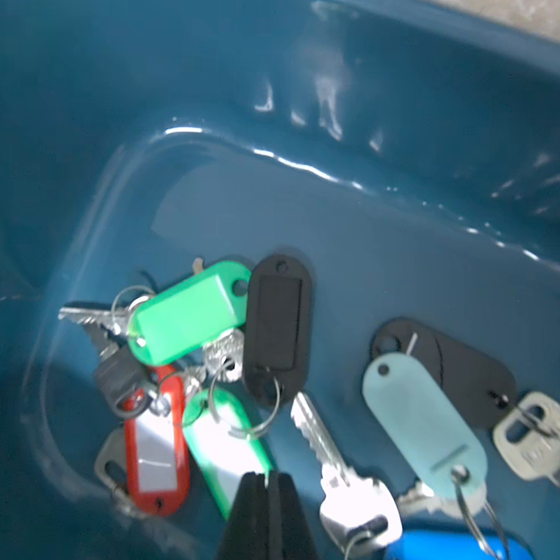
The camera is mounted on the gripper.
- After turning the image 90 degrees counterclockwise, is the silver key located at (541,455) above or below the green-tagged key located at (184,318)?
= above
- If the photo were flipped horizontally, which side would the black-tagged key located at (477,381) be on, left or right?
= left
- Viewed upside down, would the green-tagged key located at (184,318) look lower in the photo than the silver key located at (541,455)?
= yes
- Suppose two copies of the silver key located at (541,455) slid sideways at the same speed in opposite directions. Which way, left or right, is the one that exits the photo first going?
= right
- In a horizontally flipped copy of this photo, which side of the green-tagged key located at (184,318) would the black-tagged key located at (477,381) be on: left or right?
= left
